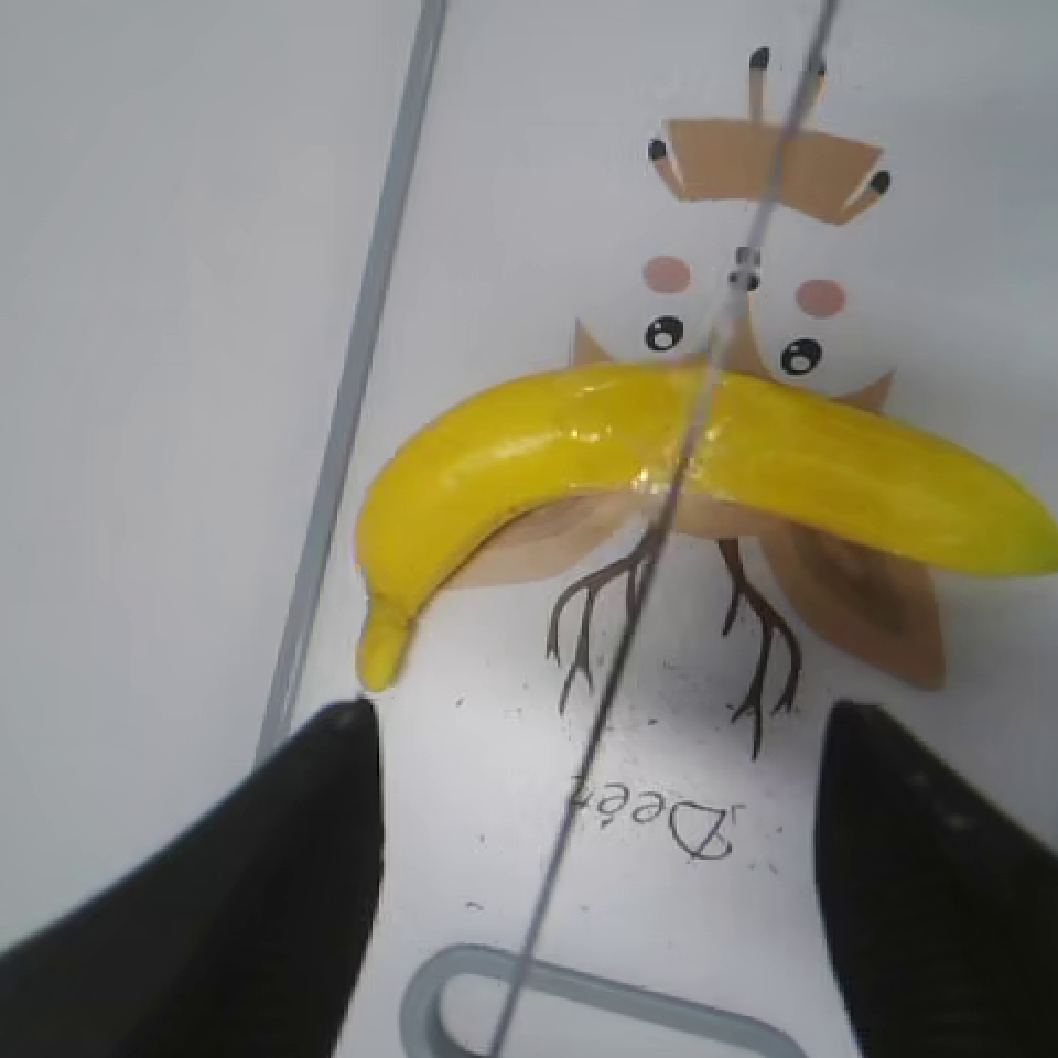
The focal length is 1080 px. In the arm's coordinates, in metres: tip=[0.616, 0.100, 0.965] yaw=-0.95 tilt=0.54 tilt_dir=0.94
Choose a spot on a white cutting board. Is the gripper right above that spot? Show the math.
White cutting board: at (508, 265)
Going straight down, the gripper lands at: (706, 717)
Offset right in the picture ~ -0.057 m
Offset up in the picture ~ 0.129 m
Picture right, in the arm's axes = (cos(yaw), sin(yaw)) = (cos(-0.95), sin(-0.95)) = (0.582, -0.813)
Picture up, in the arm's axes = (-sin(yaw), cos(yaw)) = (0.813, 0.582)
Move = offset right * picture right + offset up * picture up = -0.057 * (0.582, -0.813) + 0.129 * (0.813, 0.582) = (0.072, 0.121) m
Target = tip + move = (0.616, 0.100) + (0.072, 0.121) = (0.688, 0.221) m
Distance to move = sqrt(0.072**2 + 0.121**2) = 0.141 m
Lined up (within 0.02 m)? 0.141 >= 0.02, so no
